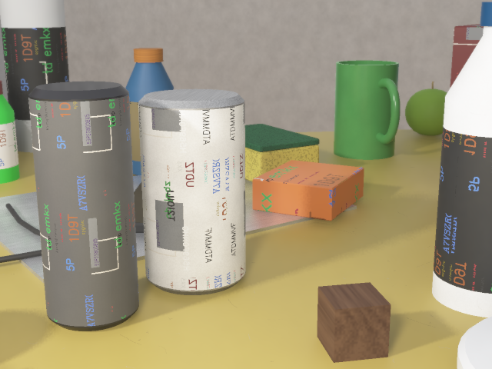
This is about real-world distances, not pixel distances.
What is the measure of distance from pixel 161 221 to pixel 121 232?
0.152 ft

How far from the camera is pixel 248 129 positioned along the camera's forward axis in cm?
75.9

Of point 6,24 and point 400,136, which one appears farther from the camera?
point 400,136

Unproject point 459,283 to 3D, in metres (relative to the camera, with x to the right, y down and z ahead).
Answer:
(0.125, 0.058, 0.404)

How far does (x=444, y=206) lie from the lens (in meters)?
0.407

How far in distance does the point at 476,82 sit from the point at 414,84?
290.9 cm

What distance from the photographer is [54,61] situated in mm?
838

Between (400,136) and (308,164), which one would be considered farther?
(400,136)

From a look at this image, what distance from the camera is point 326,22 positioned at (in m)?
3.377

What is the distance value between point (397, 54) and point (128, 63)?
1.734 metres

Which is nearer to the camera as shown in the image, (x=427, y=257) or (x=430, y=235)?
(x=427, y=257)

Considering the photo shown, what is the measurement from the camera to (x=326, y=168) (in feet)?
2.061

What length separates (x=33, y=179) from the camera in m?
0.721

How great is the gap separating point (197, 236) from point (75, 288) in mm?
81

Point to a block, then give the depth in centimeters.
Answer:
[353,322], 34.6 centimeters

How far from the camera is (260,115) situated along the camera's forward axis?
3718 mm

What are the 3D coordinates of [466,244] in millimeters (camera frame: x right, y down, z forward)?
(126, 35, 396)

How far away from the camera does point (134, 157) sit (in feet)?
2.372

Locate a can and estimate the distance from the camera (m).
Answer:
(85,202), 0.362 m
